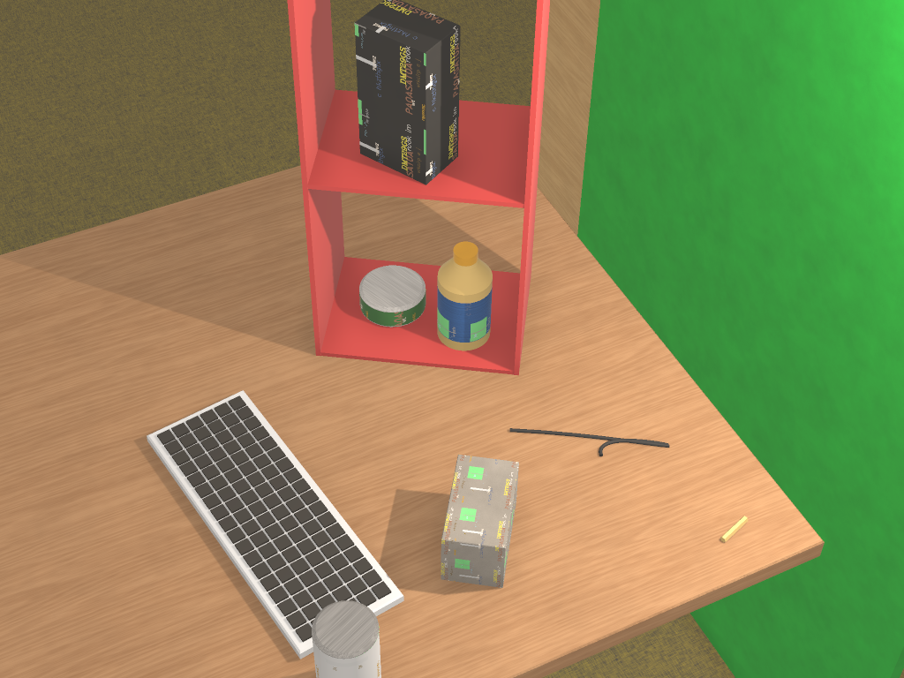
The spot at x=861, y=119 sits one hundred seventy-one centimetres from the camera.
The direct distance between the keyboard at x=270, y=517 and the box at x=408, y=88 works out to fifty centimetres.
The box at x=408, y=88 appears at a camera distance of one hundred fifty-nine centimetres.
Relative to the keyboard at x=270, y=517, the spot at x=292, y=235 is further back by thirty-five centimetres.
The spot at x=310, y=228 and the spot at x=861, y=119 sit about sixty-five centimetres from each other.
